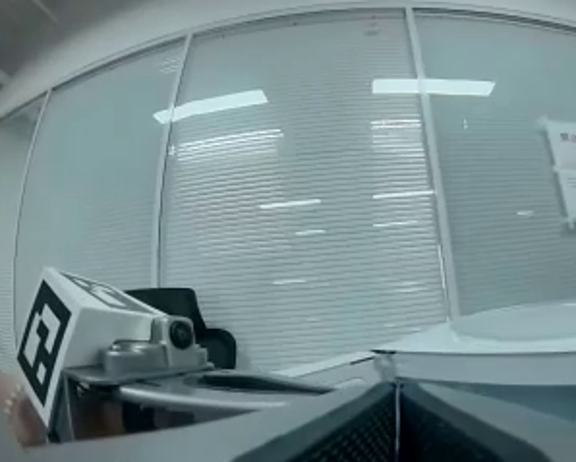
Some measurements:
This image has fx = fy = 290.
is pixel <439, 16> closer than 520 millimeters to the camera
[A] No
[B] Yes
A
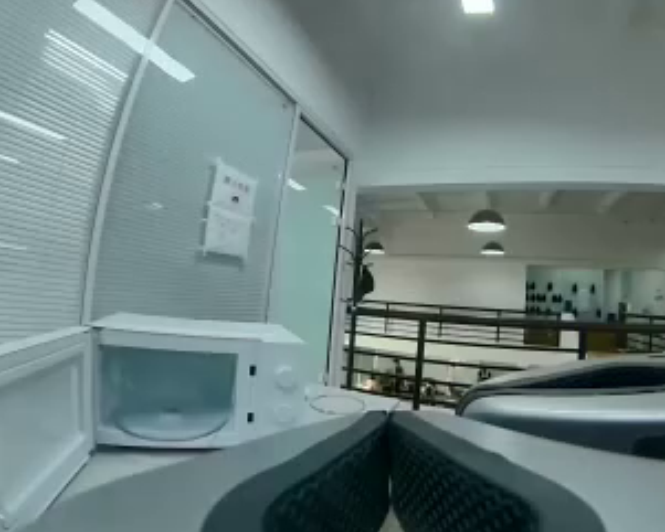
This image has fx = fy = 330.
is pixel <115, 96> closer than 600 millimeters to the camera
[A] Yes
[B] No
B
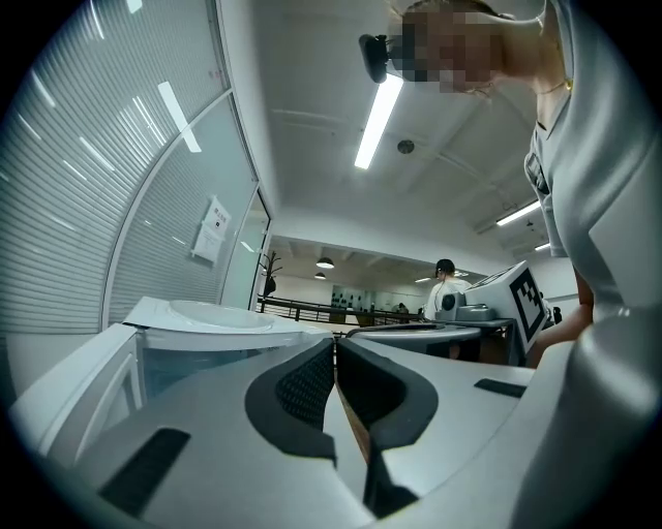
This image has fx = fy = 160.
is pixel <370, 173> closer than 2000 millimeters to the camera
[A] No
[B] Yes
A
